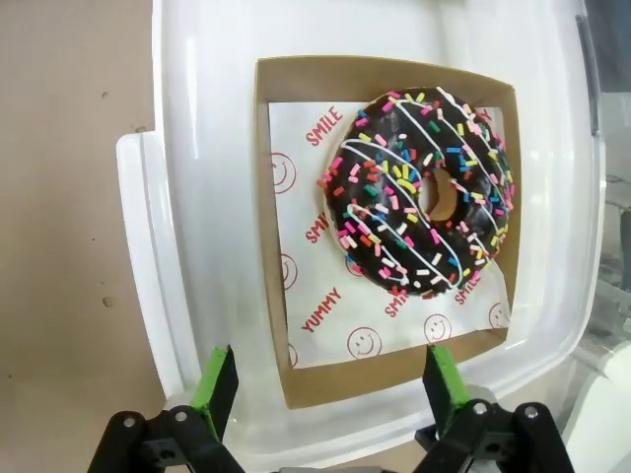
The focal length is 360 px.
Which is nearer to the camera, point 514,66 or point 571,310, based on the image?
point 514,66

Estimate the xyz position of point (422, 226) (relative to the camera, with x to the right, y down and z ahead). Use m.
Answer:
(0.043, -0.007, 0.138)

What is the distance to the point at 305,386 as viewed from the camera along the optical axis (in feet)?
0.52

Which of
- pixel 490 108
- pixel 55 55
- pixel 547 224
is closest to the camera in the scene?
pixel 55 55

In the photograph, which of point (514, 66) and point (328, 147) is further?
point (514, 66)

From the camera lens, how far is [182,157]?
0.14 metres

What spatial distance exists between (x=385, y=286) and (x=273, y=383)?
3.17 inches

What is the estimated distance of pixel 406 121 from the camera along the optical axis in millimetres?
130

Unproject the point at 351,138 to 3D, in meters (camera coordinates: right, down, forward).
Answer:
(0.014, -0.041, 0.133)

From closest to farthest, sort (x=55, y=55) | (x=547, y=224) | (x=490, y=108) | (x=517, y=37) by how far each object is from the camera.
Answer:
(x=55, y=55), (x=490, y=108), (x=517, y=37), (x=547, y=224)

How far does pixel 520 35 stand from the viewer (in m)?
0.18

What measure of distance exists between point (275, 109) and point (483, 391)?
0.14 m

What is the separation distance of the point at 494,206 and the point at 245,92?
12.1 centimetres

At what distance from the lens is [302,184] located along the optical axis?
0.513ft

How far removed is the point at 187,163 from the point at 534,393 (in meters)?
0.33

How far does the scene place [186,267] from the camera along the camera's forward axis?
146mm

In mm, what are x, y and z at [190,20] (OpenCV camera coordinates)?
(-54, -96, 125)

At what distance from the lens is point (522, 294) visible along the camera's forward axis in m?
0.22

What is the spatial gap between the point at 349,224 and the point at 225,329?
78mm

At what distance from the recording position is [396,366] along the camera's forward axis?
170 millimetres

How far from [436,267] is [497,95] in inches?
3.69

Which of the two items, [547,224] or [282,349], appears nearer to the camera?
[282,349]

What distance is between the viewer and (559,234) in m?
0.22
